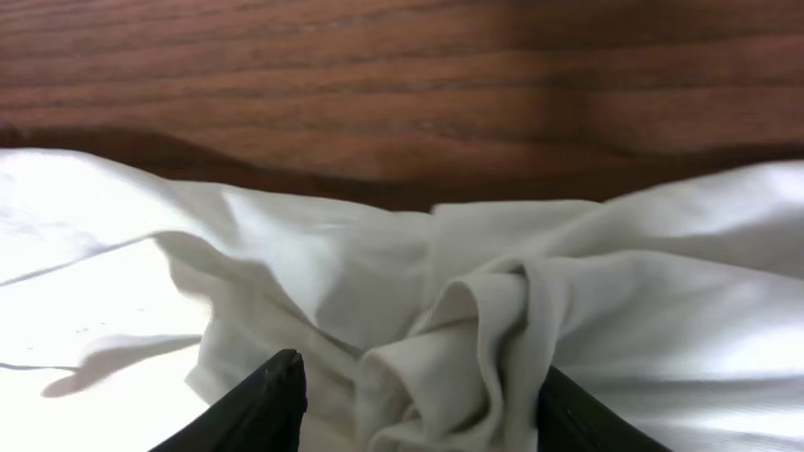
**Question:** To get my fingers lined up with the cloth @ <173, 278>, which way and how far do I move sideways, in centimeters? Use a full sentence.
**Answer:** The side-to-side move that centers the gripper on the cloth @ <173, 278> is 6.7cm to the left.

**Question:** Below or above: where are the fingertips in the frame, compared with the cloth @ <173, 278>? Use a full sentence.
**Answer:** The fingertips appear below the cloth @ <173, 278> in the frame.

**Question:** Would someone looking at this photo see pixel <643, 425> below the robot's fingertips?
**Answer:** Yes.

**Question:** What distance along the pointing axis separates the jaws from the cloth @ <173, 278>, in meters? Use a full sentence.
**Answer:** Projected onto the approach axis, the distance from the fingertips to the cloth @ <173, 278> comes to 0.029m.

